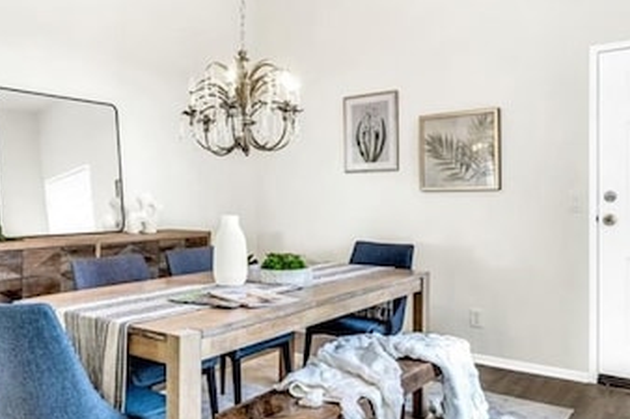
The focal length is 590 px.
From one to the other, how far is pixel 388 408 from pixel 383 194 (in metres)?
2.56

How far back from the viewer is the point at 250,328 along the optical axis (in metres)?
1.92

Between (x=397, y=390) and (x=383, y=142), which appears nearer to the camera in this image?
(x=397, y=390)

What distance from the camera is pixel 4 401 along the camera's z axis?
1.60 m

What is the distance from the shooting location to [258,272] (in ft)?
8.89

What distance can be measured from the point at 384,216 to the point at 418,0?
1606 mm

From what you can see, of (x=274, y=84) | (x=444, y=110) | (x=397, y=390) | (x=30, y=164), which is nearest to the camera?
(x=397, y=390)

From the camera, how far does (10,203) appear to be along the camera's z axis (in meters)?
3.27

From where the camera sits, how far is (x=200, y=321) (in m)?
1.85

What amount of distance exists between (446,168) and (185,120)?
2.00 meters

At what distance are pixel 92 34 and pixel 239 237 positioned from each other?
224 centimetres

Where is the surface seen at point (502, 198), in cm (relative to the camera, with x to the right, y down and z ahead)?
(122, -8, 410)

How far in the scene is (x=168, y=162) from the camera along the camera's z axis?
14.6 feet

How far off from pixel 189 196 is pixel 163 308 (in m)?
2.68

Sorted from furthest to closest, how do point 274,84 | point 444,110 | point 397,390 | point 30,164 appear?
point 444,110
point 30,164
point 274,84
point 397,390

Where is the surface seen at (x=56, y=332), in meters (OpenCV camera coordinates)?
(-0.68, 0.32, 1.49)

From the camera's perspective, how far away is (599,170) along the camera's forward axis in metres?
3.79

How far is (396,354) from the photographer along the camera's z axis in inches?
104

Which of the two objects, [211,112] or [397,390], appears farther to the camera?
[211,112]

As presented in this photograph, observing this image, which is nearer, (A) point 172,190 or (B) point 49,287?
(B) point 49,287

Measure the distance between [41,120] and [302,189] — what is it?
224cm

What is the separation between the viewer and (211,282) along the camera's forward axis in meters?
2.69

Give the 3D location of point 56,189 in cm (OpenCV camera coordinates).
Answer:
(-163, -13, 354)
